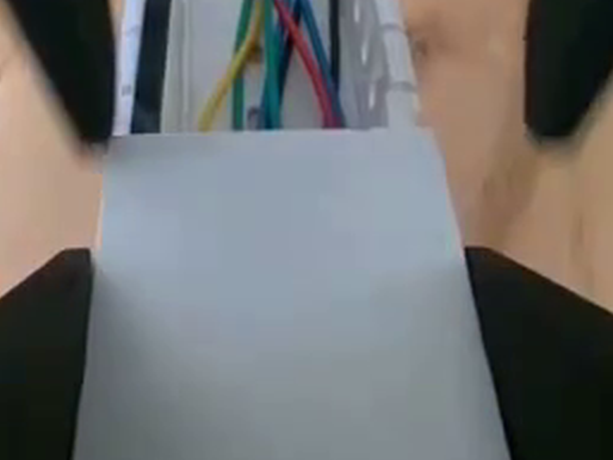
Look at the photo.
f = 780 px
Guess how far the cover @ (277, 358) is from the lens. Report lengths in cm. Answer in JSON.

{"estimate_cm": 9.3}

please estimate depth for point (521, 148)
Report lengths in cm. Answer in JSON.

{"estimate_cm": 18.1}

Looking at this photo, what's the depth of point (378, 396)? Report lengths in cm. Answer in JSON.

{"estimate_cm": 9.1}

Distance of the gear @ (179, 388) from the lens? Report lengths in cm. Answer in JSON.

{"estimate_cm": null}

